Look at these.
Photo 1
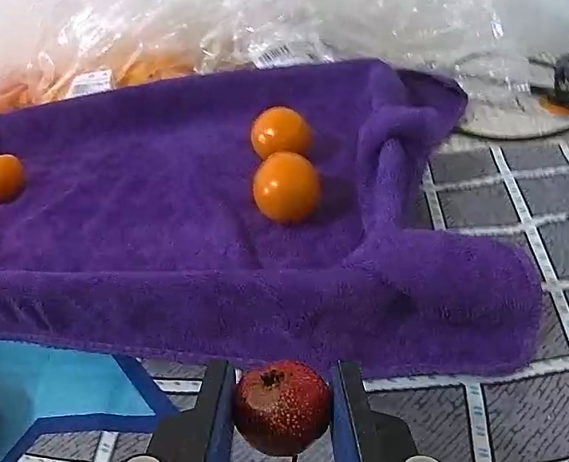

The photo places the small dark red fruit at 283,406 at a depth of 4.1 in.
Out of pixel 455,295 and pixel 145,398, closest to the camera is pixel 455,295.
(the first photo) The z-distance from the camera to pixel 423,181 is 9.8 in.
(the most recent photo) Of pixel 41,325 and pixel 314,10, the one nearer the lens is pixel 41,325.
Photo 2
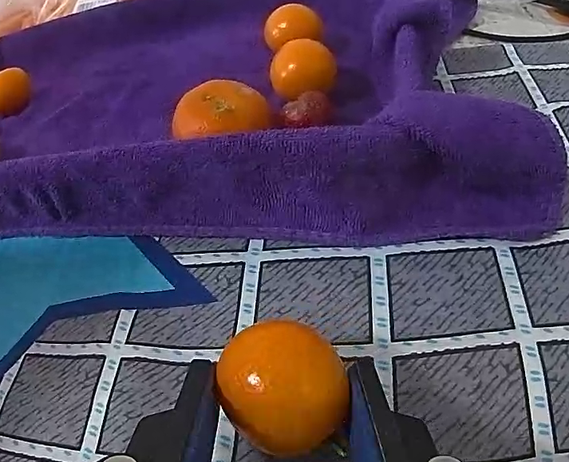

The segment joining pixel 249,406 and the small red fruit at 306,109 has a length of 5.0 in.
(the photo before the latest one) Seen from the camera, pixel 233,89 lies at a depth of 12.8 in.
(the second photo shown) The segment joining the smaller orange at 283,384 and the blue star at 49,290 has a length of 4.8 in.
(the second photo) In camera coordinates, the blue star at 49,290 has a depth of 7.0 in.
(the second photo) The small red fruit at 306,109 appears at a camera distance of 7.6 in.
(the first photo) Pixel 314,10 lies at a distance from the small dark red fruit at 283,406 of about 13.4 in.
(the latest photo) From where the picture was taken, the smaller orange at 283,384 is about 4.0 in away.
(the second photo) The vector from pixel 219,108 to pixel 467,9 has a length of 7.8 in.
